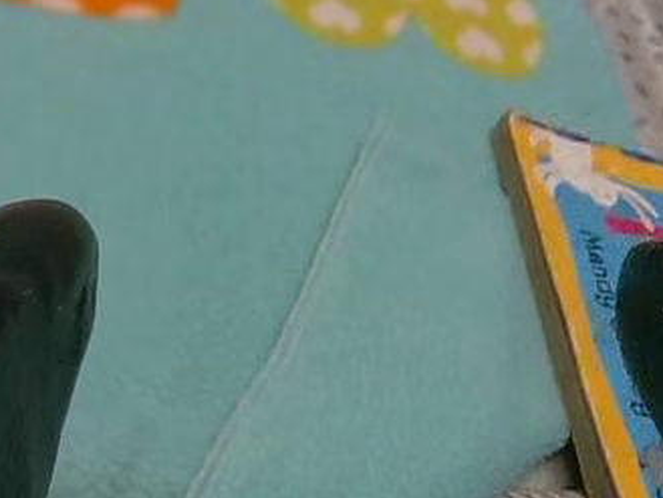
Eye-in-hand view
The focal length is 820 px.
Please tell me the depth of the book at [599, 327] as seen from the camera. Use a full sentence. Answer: The distance between the lens and the book at [599, 327] is 23.8 cm.
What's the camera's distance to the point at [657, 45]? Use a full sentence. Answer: From the lens, the point at [657, 45] is about 37.8 cm away.
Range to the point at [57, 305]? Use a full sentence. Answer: The point at [57, 305] has a depth from the camera of 8.5 cm.
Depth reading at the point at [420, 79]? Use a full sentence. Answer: Along the camera's viewing axis, the point at [420, 79] is 29.4 cm out.
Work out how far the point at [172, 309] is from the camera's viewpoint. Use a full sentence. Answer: The z-distance from the camera to the point at [172, 309] is 20.1 cm.
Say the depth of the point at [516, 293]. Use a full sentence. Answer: The camera is separated from the point at [516, 293] by 23.7 cm.
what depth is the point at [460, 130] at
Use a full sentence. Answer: The depth of the point at [460, 130] is 28.1 cm.
